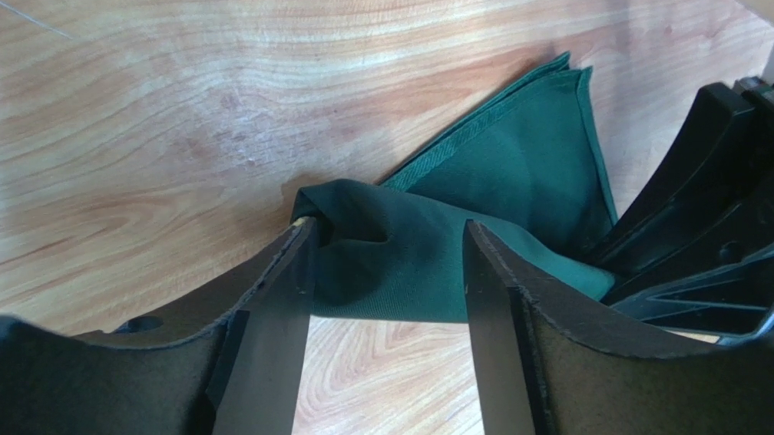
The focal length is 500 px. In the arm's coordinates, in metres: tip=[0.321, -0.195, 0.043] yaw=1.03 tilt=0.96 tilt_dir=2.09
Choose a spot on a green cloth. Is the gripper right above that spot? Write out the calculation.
Green cloth: at (506, 173)
Going straight down, the gripper lands at: (348, 222)
Offset right in the picture ≈ 0.089 m
Offset up in the picture ≈ 0.014 m
Picture right, in the arm's axes = (cos(yaw), sin(yaw)) = (cos(1.03), sin(1.03)) = (0.515, 0.857)
Picture up, in the arm's axes = (-sin(yaw), cos(yaw)) = (-0.857, 0.515)
Move = offset right * picture right + offset up * picture up = 0.089 * (0.515, 0.857) + 0.014 * (-0.857, 0.515) = (0.034, 0.083) m
New position = tip + move = (0.321, -0.195) + (0.034, 0.083) = (0.355, -0.112) m
Distance to move = sqrt(0.034^2 + 0.083^2) = 0.090 m
Lined up (within 0.02 m)? 0.090 >= 0.02, so no
